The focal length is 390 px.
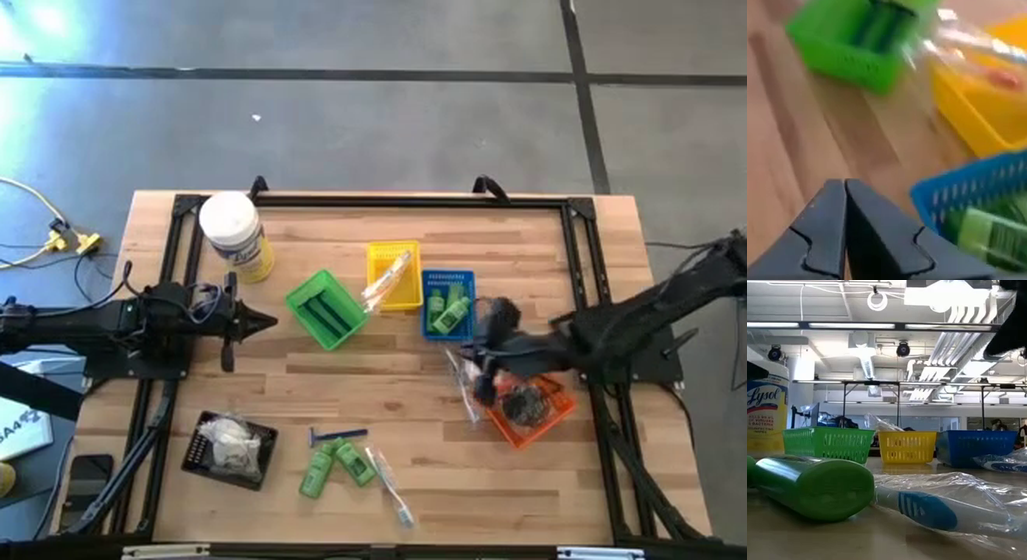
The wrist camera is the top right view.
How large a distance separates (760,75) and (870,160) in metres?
0.155

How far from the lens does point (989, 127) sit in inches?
10.78

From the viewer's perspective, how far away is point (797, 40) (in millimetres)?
349

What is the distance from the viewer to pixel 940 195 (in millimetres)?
261

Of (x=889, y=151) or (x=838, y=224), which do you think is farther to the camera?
(x=889, y=151)

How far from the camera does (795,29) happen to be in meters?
0.350

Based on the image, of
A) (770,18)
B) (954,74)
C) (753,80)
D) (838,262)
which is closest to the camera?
(838,262)

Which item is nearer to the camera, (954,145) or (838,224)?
(838,224)

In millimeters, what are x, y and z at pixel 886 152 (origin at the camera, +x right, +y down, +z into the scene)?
(-2, 10, 335)

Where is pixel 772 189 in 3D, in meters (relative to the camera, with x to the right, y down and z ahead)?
(-0.093, 0.041, 0.308)

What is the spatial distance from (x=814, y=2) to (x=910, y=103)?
0.449ft

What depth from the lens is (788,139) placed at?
1.113ft

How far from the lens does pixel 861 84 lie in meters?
0.372

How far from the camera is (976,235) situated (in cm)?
23.8

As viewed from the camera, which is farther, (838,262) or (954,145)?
(954,145)

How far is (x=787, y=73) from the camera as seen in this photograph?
39.0cm

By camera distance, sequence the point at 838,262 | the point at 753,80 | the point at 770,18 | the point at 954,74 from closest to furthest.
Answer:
the point at 838,262 < the point at 954,74 < the point at 753,80 < the point at 770,18

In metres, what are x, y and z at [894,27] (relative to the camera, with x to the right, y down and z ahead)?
(0.007, -0.122, 0.423)

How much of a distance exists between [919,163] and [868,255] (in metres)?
0.252

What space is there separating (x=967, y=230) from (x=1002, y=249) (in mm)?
20

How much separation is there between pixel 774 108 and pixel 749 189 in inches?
3.52

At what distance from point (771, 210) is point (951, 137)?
16.1 cm

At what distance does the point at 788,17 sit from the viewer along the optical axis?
0.448 metres
